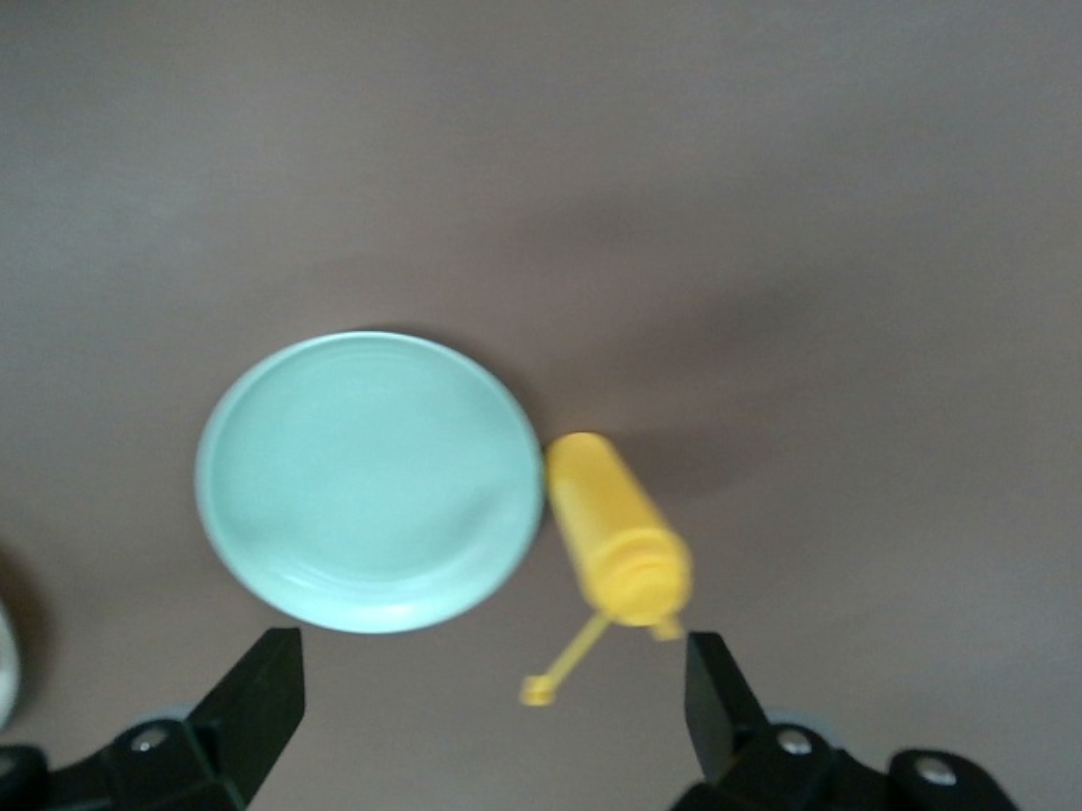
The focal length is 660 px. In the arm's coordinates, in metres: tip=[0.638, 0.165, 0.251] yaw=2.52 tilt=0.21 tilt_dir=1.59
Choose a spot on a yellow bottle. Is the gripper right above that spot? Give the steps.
Yellow bottle: at (617, 548)
Where the gripper would land: (471, 396)
Error right in the picture ~ 0.061 m
Error up in the picture ~ -0.042 m
Picture right, in the arm's axes = (cos(yaw), sin(yaw)) = (cos(2.52), sin(2.52)) = (-0.813, 0.582)
Picture up, in the arm's axes = (-sin(yaw), cos(yaw)) = (-0.582, -0.813)
Move = error right * picture right + error up * picture up = 0.061 * (-0.813, 0.582) + (-0.042) * (-0.582, -0.813) = (-0.025, 0.070) m
Goal = tip + move = (0.638, 0.165) + (-0.025, 0.070) = (0.613, 0.235) m
Distance to move = sqrt((-0.025)**2 + 0.070**2) = 0.074 m
Lined up (within 0.02 m)? 0.074 >= 0.02, so no
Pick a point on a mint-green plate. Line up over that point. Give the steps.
Mint-green plate: at (367, 480)
Where the gripper would land: (471, 396)
Error right in the picture ~ -0.067 m
Error up in the picture ~ -0.054 m
Picture right, in the arm's axes = (cos(yaw), sin(yaw)) = (cos(2.52), sin(2.52)) = (-0.813, 0.582)
Picture up, in the arm's axes = (-sin(yaw), cos(yaw)) = (-0.582, -0.813)
Move = error right * picture right + error up * picture up = -0.067 * (-0.813, 0.582) + (-0.054) * (-0.582, -0.813) = (0.086, 0.005) m
Goal = tip + move = (0.638, 0.165) + (0.086, 0.005) = (0.724, 0.170) m
Distance to move = sqrt(0.086**2 + 0.005**2) = 0.086 m
Lined up already (within 0.02 m)? 0.086 >= 0.02, so no
